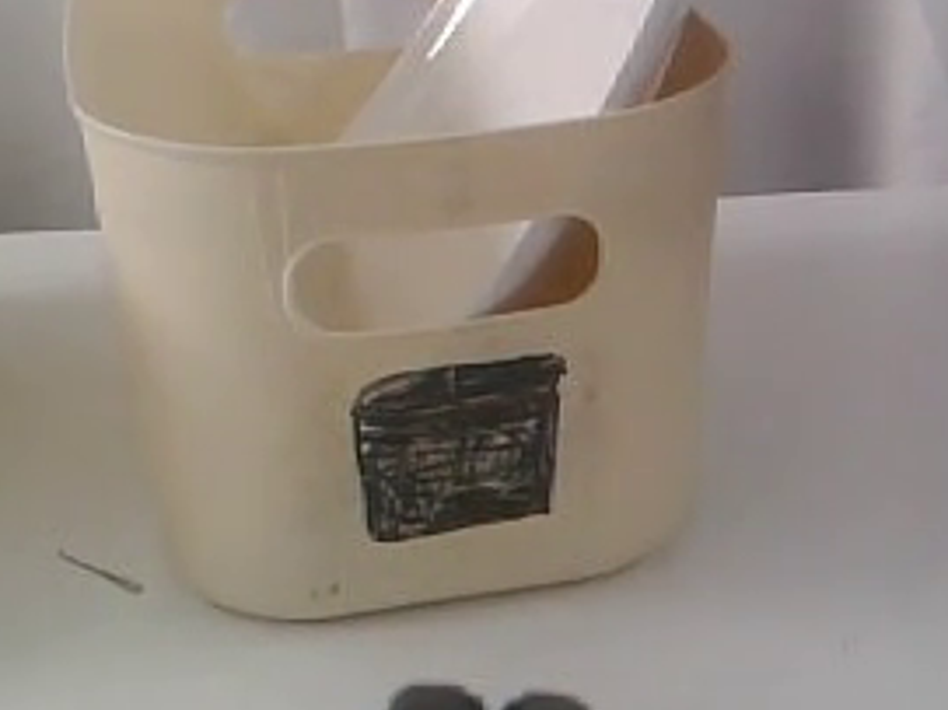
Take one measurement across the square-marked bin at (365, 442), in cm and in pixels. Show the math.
Real size ~ 15.1 cm
Edge pixels: (115, 280), (712, 235)
Size in pixels = sqrt((712 - 115)**2 + (280 - 235)**2) = 599 px
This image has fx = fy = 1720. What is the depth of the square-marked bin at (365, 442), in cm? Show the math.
Distance from the camera = focal length * real size / size in pixels = 1720 * 15.1 / 599 = 43.4 cm
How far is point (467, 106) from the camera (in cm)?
57.5
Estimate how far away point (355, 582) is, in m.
0.461
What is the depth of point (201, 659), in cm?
45.5
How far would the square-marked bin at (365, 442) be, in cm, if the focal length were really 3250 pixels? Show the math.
Distance from the camera = focal length * real size / size in pixels = 3250 * 15.1 / 599 = 81.9 cm
